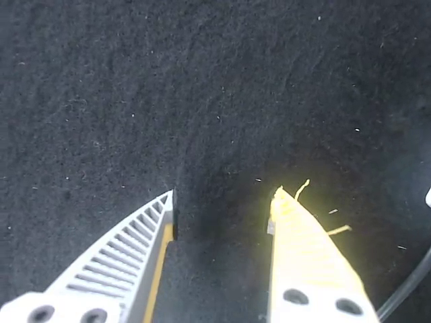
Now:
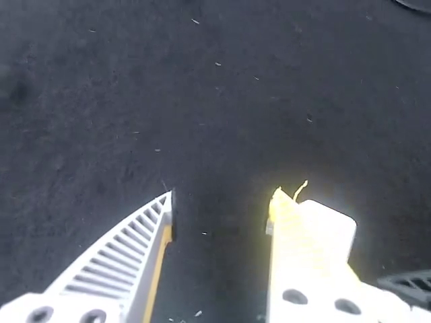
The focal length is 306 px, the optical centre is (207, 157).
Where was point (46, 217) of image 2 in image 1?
[183, 79]
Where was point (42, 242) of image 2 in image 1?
[180, 106]
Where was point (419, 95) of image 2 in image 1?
out of view
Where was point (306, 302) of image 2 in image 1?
on the gripper
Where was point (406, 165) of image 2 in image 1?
out of view
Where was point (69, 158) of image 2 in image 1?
[210, 12]
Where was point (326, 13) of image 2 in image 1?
out of view
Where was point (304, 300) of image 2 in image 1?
on the gripper
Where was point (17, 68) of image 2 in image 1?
out of view
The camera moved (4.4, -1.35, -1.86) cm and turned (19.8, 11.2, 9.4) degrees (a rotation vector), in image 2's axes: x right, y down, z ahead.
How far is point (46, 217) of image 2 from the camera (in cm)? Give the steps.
Same point in image 1: (183, 79)
Lens distortion: small
Corrected for the turn = (183, 79) rotated by (-19.8, -11.2, -9.4) degrees = (118, 196)
Shift in x = 118 - 46 = 72 px
Pixels from centre = 118 - 207 = -89 px
Depth = (focal length · move right - pixels from centre · move ahead) / shift = (306 · 4.4 - (-89) · (-1.86)) / 72 = (1346.4 - 165.54) / 72 = 1180.86 / 72 = 16.4 cm
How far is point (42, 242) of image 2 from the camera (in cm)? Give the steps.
Same point in image 1: (180, 106)
Lens distortion: small
Corrected for the turn = (180, 106) rotated by (-19.8, -11.2, -9.4) degrees = (118, 223)
Shift in x = 118 - 42 = 76 px
Pixels from centre = 118 - 207 = -89 px
Depth = (focal length · move right - pixels from centre · move ahead) / shift = (306 · 4.4 - (-89) · (-1.86)) / 76 = (1346.4 - 165.54) / 76 = 1180.86 / 76 = 15.5 cm
